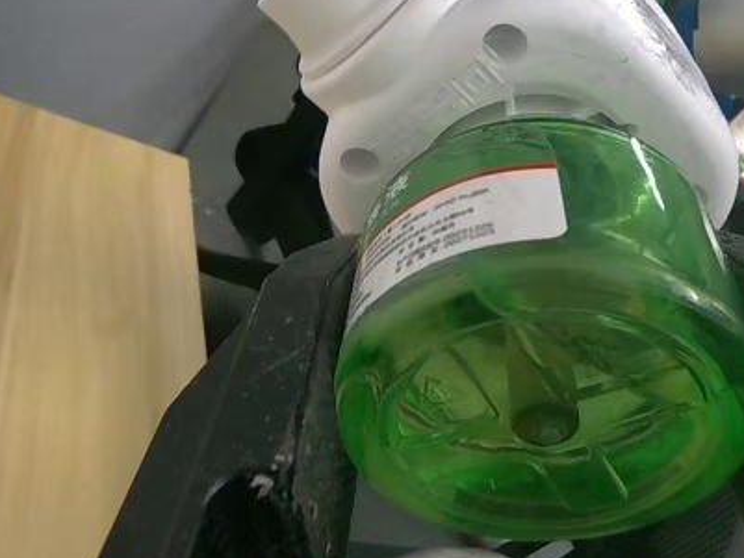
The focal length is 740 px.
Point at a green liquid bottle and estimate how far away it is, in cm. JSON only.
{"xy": [551, 367], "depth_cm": 6.9}
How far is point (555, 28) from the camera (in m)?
0.090
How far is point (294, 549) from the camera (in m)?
0.060
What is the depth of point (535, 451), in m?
0.076
